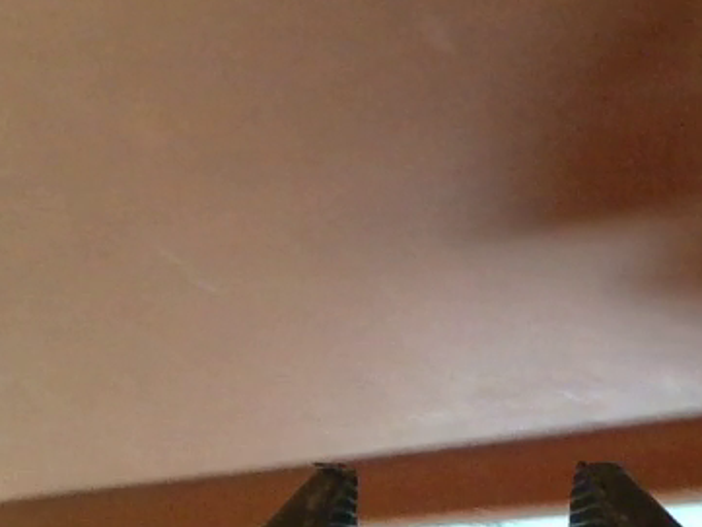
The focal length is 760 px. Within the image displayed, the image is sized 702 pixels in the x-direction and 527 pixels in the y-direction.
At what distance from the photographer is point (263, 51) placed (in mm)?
133

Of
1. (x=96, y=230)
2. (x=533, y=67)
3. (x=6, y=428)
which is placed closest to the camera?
(x=533, y=67)

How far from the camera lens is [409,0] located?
0.119 meters

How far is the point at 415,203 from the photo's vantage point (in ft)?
0.422

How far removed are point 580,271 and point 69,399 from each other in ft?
0.391

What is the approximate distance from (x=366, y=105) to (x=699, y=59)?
2.10 inches

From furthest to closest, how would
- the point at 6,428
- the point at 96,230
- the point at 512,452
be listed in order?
1. the point at 6,428
2. the point at 96,230
3. the point at 512,452

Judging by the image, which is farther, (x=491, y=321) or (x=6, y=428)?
(x=6, y=428)

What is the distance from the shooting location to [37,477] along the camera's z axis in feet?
0.627

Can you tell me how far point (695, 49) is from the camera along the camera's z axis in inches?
4.05

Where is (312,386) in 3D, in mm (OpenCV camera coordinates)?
(-7, 24, 149)

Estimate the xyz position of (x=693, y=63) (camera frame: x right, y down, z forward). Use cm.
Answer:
(4.9, -2.9, 10.3)

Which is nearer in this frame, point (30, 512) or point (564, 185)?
point (564, 185)

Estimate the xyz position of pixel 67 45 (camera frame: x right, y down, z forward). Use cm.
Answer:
(-5.3, -4.1, 15.0)

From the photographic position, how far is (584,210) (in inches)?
4.59

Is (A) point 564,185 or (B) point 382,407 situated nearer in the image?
(A) point 564,185

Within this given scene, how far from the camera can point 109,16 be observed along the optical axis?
0.473 feet

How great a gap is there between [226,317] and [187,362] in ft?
0.050

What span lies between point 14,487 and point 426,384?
0.379 feet

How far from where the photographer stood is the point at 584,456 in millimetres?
127

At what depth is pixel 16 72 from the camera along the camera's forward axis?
0.157m

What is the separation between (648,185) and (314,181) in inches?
2.26

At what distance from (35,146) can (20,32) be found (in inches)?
0.88
